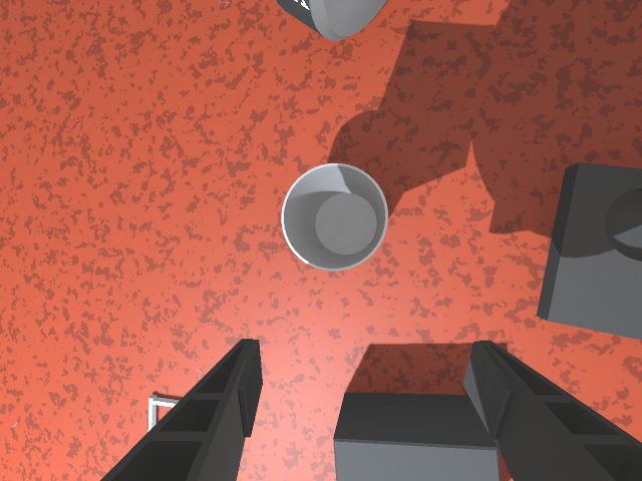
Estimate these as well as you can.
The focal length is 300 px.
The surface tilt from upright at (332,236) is 90 degrees.
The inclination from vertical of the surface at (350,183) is 7 degrees.
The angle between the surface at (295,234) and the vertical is 3 degrees.
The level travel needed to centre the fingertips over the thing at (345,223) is 0.051m.
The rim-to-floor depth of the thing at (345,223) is 0.044m.
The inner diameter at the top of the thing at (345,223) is 0.043m.
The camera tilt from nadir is 12 degrees.
